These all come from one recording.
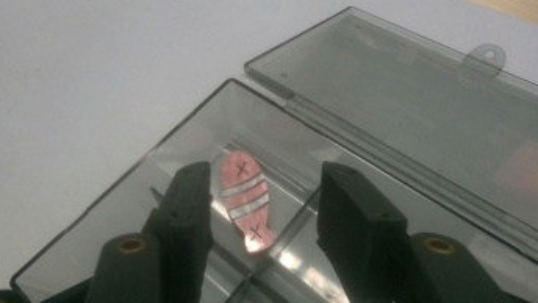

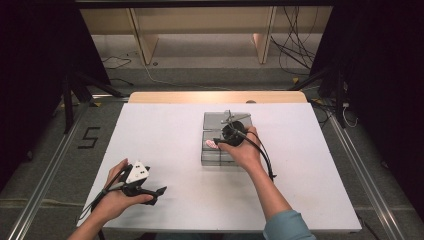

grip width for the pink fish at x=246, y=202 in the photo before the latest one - 2 cm
